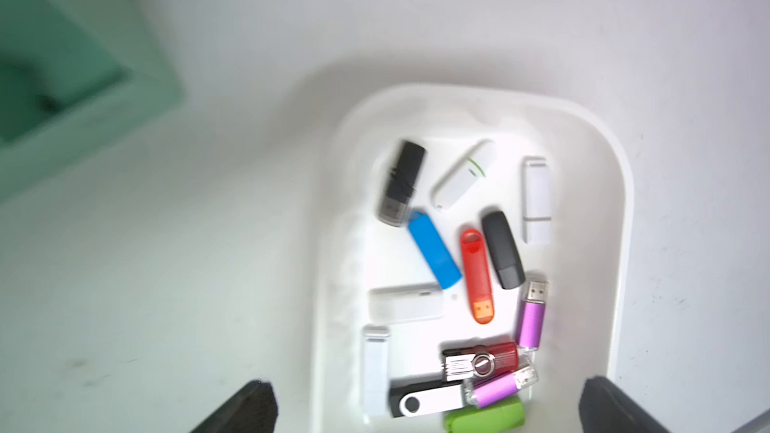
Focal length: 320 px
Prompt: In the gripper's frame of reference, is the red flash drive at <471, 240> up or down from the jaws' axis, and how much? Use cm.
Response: down 3.5

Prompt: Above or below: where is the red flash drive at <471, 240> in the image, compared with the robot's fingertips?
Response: above

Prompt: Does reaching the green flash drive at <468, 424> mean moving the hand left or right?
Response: right

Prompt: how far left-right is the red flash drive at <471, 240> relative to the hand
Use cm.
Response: right 2.9

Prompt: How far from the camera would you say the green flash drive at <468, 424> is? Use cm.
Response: 23.9

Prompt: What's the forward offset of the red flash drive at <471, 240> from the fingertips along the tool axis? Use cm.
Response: 13.8

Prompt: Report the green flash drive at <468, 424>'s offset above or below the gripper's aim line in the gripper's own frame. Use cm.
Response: down 15.1

